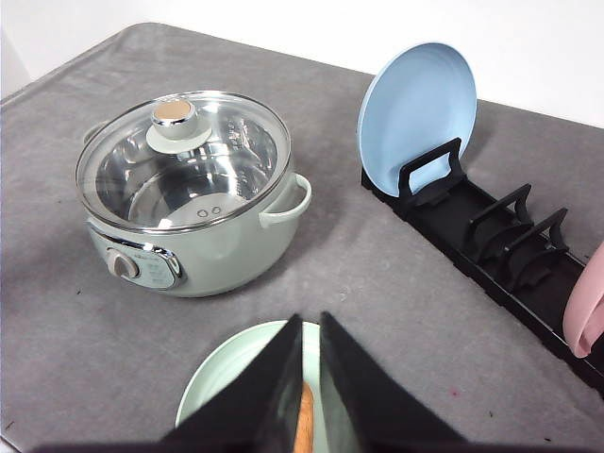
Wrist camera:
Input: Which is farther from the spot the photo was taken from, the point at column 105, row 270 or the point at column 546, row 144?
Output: the point at column 546, row 144
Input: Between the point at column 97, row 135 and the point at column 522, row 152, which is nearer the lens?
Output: the point at column 97, row 135
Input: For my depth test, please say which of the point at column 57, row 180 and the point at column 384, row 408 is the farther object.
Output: the point at column 57, row 180
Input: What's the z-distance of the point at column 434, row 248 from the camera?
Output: around 559 mm
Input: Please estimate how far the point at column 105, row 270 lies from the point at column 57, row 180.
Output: around 217 mm
